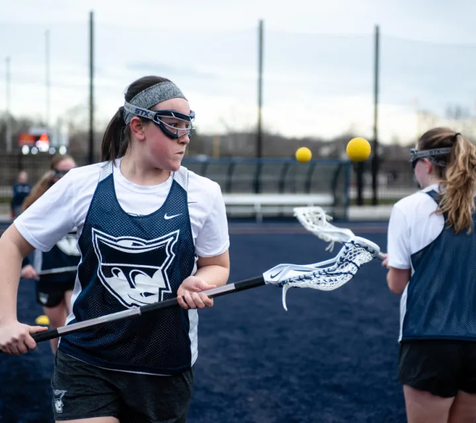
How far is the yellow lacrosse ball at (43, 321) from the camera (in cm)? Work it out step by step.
Edge pixels: (35, 321), (49, 321)
Actual size ≈ 17.4 cm
Size in pixels = 49 - 35 = 14 px
Focal length ≈ 640 px
Distance = focal length × actual size / size in pixels = 640 × 17.4 / 14 = 795.4 cm
